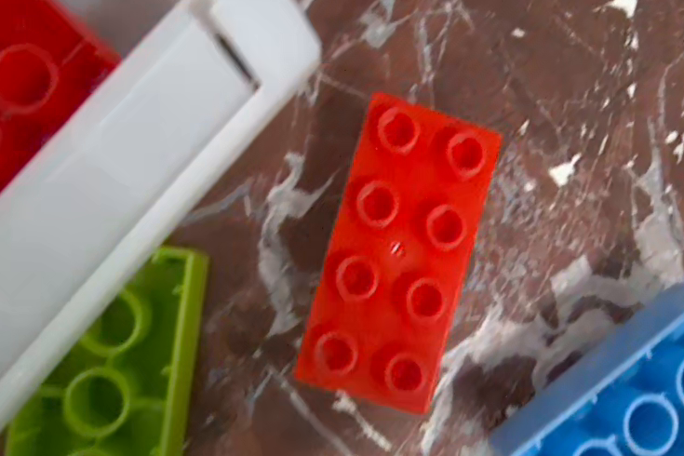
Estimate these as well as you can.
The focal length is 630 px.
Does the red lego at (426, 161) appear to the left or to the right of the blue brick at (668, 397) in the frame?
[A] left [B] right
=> A
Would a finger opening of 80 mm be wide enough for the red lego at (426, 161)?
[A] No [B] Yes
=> B
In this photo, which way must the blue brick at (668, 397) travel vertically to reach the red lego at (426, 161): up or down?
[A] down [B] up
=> B
